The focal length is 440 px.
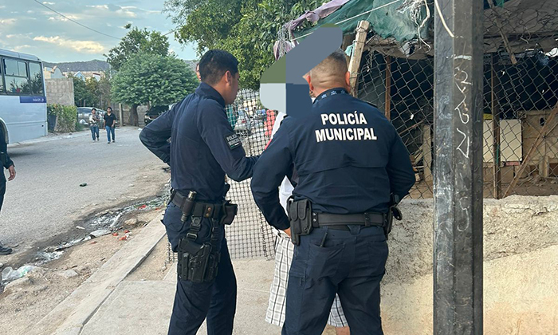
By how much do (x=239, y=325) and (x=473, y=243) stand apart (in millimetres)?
2148

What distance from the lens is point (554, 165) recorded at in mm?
7176

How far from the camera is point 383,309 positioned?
9.75 feet

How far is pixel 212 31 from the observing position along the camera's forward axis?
17.6 metres

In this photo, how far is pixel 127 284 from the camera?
401 cm

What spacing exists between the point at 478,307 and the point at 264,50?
7607 millimetres

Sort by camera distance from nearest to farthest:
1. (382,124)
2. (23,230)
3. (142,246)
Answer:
(382,124) < (142,246) < (23,230)

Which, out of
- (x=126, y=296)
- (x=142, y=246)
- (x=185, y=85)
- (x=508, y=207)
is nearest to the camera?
(x=508, y=207)

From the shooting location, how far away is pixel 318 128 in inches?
78.7

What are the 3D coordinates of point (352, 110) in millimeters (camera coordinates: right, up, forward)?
(344, 266, 2053)

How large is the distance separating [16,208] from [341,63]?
7234 millimetres

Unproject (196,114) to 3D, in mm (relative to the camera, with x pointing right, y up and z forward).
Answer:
(-471, 303, 2514)

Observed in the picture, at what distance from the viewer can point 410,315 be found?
115 inches

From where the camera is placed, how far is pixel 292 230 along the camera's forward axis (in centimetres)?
212

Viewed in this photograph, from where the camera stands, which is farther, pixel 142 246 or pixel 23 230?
pixel 23 230

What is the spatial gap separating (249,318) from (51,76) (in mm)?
66025

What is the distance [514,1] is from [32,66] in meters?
15.8

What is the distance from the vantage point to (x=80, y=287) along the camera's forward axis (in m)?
4.36

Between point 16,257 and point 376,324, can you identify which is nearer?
point 376,324

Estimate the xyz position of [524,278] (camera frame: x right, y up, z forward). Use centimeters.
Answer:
(151, -69, 272)

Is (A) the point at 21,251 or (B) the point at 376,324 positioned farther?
(A) the point at 21,251

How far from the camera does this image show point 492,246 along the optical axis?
2734 millimetres

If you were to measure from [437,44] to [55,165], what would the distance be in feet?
42.5
